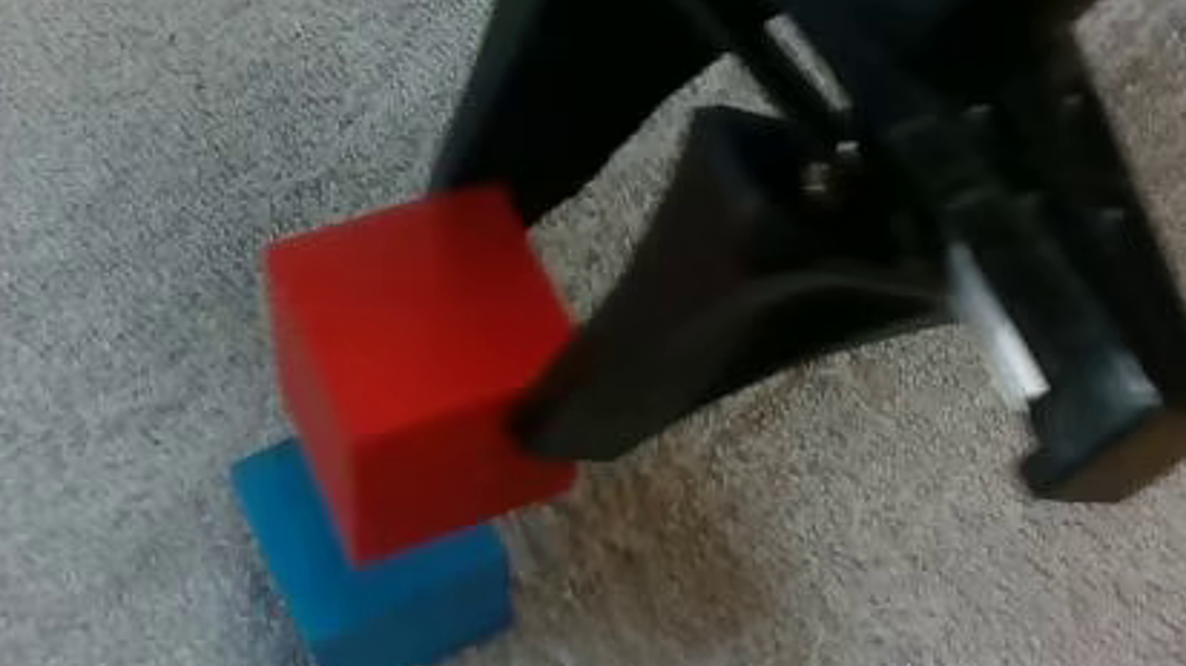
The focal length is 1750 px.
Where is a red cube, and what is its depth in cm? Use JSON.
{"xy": [412, 374], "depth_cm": 25.3}
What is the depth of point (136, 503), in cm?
36.7
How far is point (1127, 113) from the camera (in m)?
0.410
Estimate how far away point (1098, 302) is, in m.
0.183
